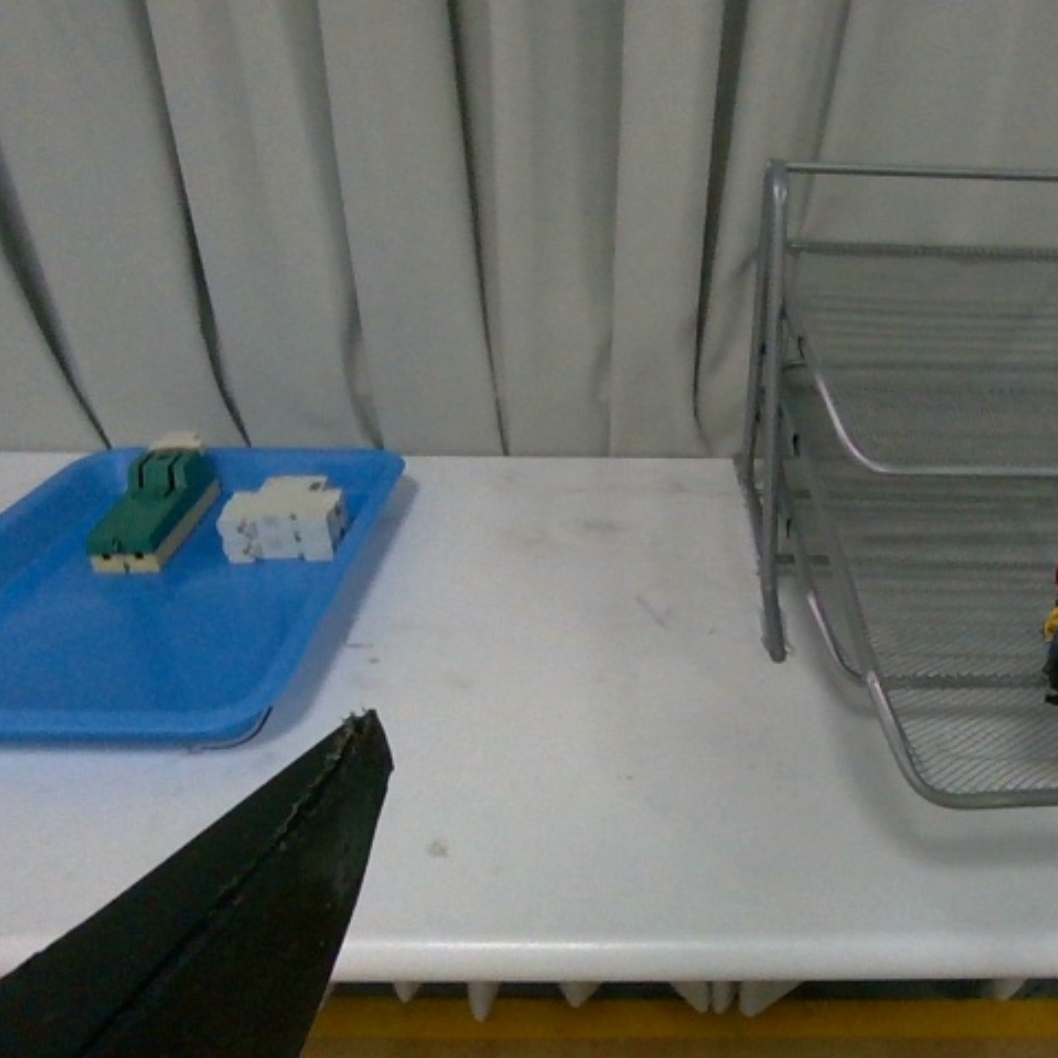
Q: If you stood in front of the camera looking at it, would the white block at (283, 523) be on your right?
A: Yes.
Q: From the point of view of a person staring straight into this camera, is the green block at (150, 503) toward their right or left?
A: Right.
